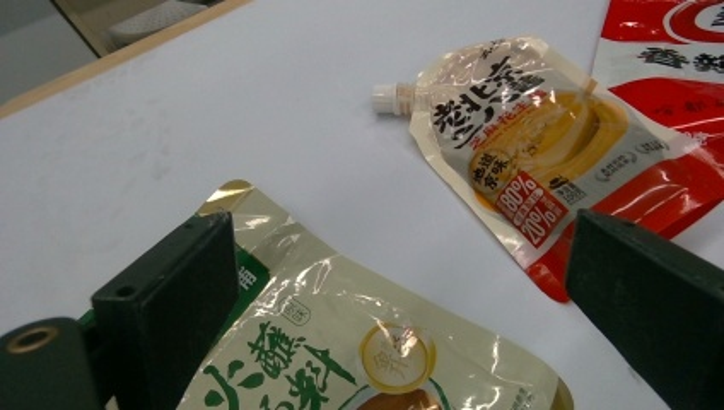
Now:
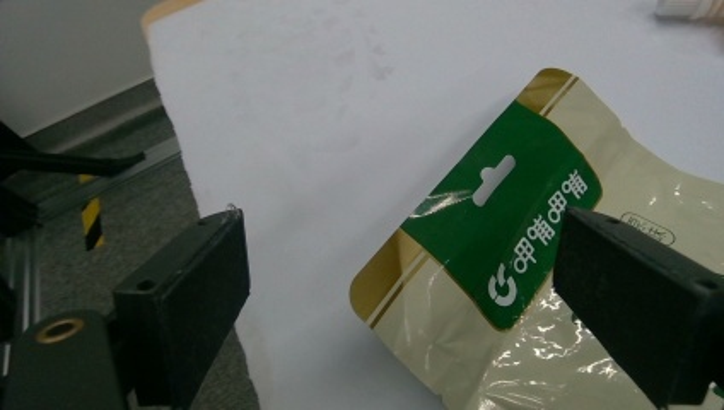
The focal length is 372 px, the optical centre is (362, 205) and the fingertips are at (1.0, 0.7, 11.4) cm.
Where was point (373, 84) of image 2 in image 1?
[150, 184]
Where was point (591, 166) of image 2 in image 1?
[260, 260]
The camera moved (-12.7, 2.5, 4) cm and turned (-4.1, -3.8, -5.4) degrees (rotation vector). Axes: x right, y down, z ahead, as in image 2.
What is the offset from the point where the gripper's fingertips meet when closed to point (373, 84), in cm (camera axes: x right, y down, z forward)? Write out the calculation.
Match in image 1: (150, 184)
Lens distortion: small
Corrected for the turn = (150, 184) rotated by (4.1, 3.8, 5.4) degrees = (184, 140)
Shift in x = 184 − 373 = -189 px
Pixels from centre = 184 − 362 = -178 px
Depth = (focal length × move right − pixels from centre × move ahead) / shift = (372 × (-12.7) − (-178) × 4) / (-189) = (-4724.4 − (-712)) / (-189) = -4012.4 / (-189) = 21.2 cm
Right of the camera = (x − centre x) × depth / focal length = (373 − 362) × 21.2 / 372 = 0.6 cm
Down from the camera = (y − centre y) × depth / focal length = (84 − 205) × 21.2 / 372 = -6.9 cm
Offset = (right, down, depth) − fingertips = (0.6, -6.9, 21.2) − (1.0, 0.7, 11.4) = (-0.4, -7.6, 9.8) cm
If I closed now, would that point be between the fingertips? no
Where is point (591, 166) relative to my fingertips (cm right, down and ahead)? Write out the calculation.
Match in image 1: (260, 260)
Lens distortion: small
Corrected for the turn = (260, 260) rotated by (4.1, 3.8, 5.4) degrees = (283, 224)
Shift in x = 283 − 591 = -308 px
Pixels from centre = 283 − 362 = -79 px
Depth = (focal length × move right − pixels from centre × move ahead) / shift = (372 × (-12.7) − (-79) × 4) / (-308) = (-4724.4 − (-316)) / (-308) = -4408.4 / (-308) = 14.3 cm
Right of the camera = (x − centre x) × depth / focal length = (591 − 362) × 14.3 / 372 = 8.8 cm
Down from the camera = (y − centre y) × depth / focal length = (166 − 205) × 14.3 / 372 = -1.5 cm
Offset = (right, down, depth) − fingertips = (8.8, -1.5, 14.3) − (1.0, 0.7, 11.4) = (7.8, -2.2, 2.9) cm
If I closed now, would that point be between the fingertips? no
